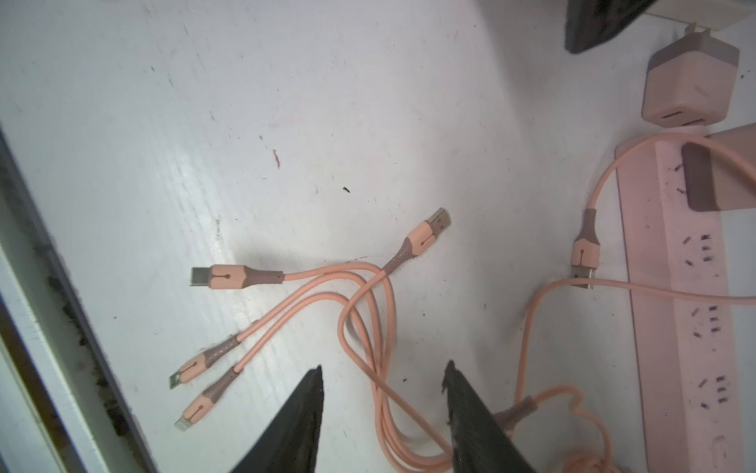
**Should the operator aim the camera further left or right to push the pink power strip out of the frame sooner?**
left

**If the pink power strip were moved across to the opposite side of the gripper, which way would it go in the image, left or right?**
left

